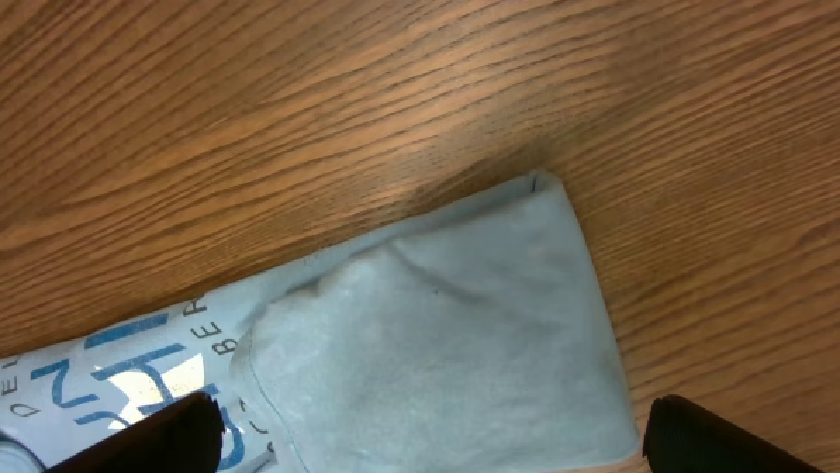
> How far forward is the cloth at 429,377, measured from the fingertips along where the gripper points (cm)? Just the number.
10.5
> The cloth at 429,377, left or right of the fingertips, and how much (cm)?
left 0.2
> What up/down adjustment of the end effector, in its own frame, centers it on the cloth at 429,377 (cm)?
down 7.7
